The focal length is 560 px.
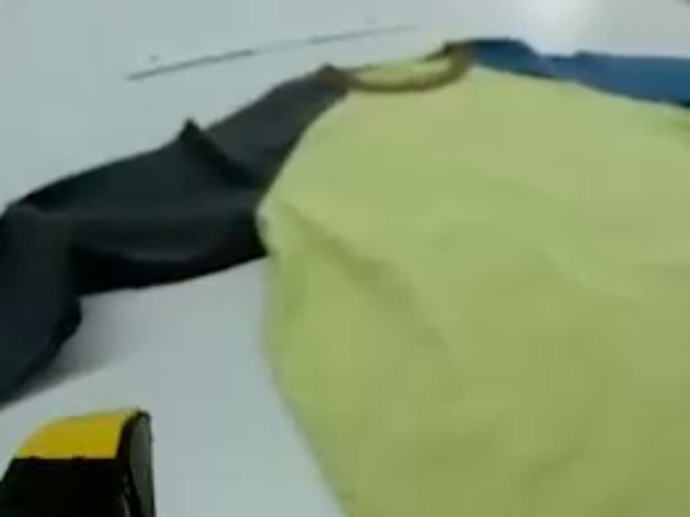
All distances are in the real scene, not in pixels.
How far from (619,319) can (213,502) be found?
195 millimetres

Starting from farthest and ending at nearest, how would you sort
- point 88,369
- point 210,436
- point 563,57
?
1. point 563,57
2. point 88,369
3. point 210,436

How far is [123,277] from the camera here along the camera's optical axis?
0.913 feet

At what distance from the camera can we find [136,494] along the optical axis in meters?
0.09

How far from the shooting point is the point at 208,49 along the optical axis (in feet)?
1.67

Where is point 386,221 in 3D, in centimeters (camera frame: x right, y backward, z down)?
(2.2, -30.4, -2.0)

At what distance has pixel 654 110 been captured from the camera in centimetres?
38.1

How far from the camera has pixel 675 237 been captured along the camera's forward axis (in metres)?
0.28

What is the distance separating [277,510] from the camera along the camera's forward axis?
19.3 cm

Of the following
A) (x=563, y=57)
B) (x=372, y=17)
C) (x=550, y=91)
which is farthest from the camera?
(x=372, y=17)

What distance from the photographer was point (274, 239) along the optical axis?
292 millimetres

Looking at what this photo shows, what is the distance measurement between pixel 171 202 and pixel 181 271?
57 millimetres

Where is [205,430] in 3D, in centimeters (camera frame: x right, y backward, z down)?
(-5.9, -21.9, 7.0)

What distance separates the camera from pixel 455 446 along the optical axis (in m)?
0.21

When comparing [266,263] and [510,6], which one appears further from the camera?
[510,6]

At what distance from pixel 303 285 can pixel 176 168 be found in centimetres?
13.6

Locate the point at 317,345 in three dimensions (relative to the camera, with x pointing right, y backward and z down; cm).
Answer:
(-1.3, -24.8, 3.9)

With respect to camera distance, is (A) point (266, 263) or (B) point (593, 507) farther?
(A) point (266, 263)

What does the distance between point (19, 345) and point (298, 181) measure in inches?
7.32

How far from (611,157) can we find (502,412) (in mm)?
214

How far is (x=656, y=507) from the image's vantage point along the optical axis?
173mm

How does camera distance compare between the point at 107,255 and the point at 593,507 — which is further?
the point at 107,255

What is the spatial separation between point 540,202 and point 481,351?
116 millimetres
